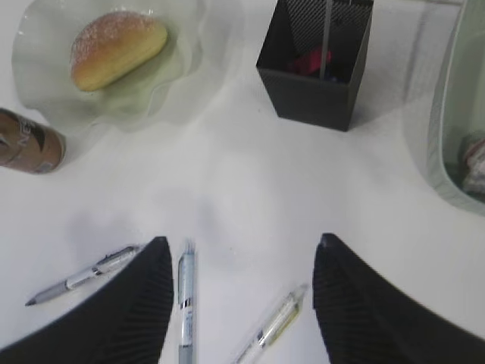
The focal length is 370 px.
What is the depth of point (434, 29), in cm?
36.7
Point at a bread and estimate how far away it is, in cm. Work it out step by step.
Location: (122, 39)
Edges: (71, 71), (155, 19)
Apparent size = √((155 - 71)² + (71 - 19)²) = 99 px
Actual size ≈ 10.4 cm
Distance from the camera = focal length · actual size / apparent size = 370 · 10.4 / 99 = 38.9 cm
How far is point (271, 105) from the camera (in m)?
0.387
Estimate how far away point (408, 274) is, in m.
0.320
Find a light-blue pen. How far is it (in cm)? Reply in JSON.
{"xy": [187, 259], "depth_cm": 36.2}
